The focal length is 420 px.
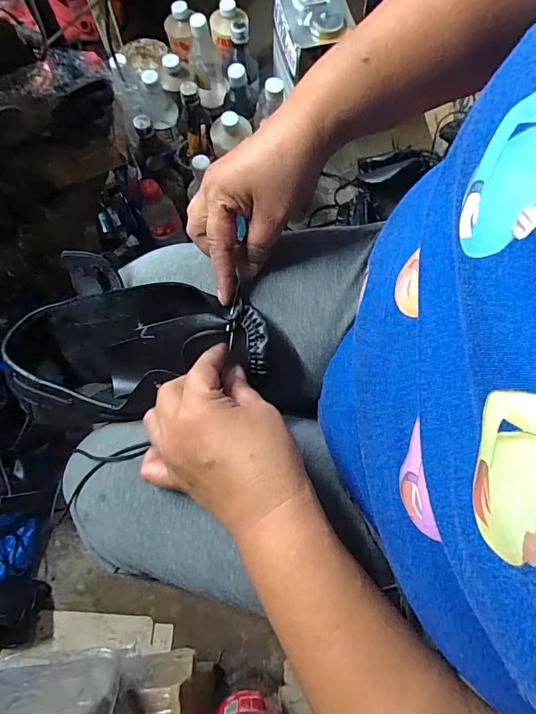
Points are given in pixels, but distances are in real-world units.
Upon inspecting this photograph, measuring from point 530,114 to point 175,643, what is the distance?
2.491 ft

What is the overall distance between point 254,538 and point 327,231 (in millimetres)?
257

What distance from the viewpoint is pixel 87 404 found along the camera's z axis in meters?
0.327

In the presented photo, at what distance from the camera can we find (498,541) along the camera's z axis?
0.424 ft

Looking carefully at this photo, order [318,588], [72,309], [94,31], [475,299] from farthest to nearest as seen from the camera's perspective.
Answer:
[94,31] → [72,309] → [318,588] → [475,299]

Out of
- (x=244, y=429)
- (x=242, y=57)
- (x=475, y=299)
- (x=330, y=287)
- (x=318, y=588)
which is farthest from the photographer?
(x=242, y=57)

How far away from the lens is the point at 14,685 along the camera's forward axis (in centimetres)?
42.4

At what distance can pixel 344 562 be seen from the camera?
21.4 cm

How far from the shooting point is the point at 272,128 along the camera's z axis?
0.898ft

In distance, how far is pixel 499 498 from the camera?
0.128m

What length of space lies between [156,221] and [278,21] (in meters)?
0.410

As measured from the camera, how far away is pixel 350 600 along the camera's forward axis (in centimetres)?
20.2

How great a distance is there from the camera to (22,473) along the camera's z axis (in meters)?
0.591

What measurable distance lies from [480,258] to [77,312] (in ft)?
1.066

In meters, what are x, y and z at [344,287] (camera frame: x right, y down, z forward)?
(0.059, -0.054, 0.321)

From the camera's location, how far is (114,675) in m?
0.422

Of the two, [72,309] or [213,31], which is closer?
[72,309]

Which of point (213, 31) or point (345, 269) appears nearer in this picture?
point (345, 269)

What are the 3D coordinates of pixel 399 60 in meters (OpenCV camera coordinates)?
(0.080, -0.180, 0.252)

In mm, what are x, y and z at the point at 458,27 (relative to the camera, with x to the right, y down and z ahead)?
(112, -193, 243)

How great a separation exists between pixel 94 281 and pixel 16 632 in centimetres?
59.4

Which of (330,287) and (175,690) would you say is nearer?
(330,287)
